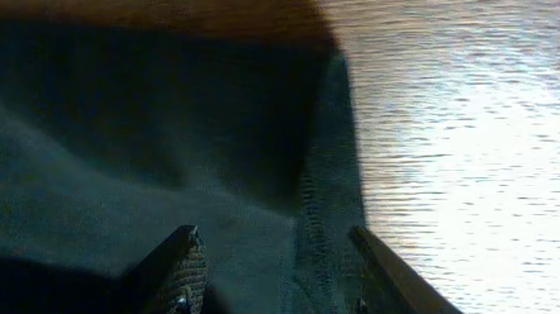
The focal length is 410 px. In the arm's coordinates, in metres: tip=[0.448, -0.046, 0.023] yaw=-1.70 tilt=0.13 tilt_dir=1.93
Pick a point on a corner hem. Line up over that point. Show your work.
Corner hem: at (317, 186)
Where the gripper would land: (283, 173)
Gap right in the image ≈ 0.010 m
Gap up in the image ≈ -0.005 m
Image right, in the arm's axes = (cos(yaw), sin(yaw)) = (cos(-1.70), sin(-1.70)) = (-0.129, -0.992)
Image up, in the arm's axes = (-sin(yaw), cos(yaw)) = (0.992, -0.129)
Move = gap right × image right + gap up × image up = 0.010 × (-0.129, -0.992) + (-0.005) × (0.992, -0.129) = (-0.006, -0.009) m
New position = tip + move = (0.448, -0.046) + (-0.006, -0.009) = (0.442, -0.055) m
Distance to move = √((-0.006)² + (-0.009)²) = 0.011 m
Lined up already (within 0.02 m)? 0.011 < 0.02, so yes
